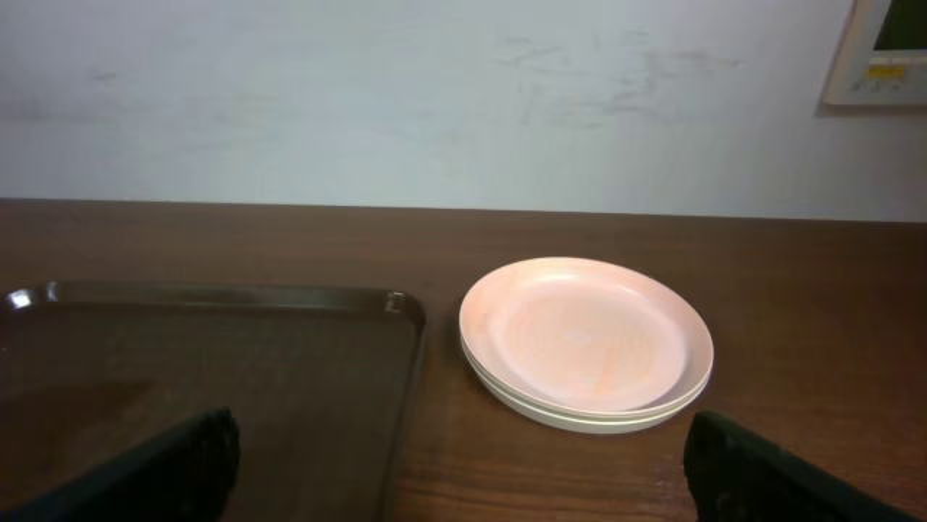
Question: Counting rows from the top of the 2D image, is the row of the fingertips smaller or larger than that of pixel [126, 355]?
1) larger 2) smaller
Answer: 1) larger

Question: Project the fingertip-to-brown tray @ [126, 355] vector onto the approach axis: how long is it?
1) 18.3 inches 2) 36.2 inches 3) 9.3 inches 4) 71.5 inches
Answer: 3) 9.3 inches

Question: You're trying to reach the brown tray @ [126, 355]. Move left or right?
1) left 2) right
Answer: 1) left

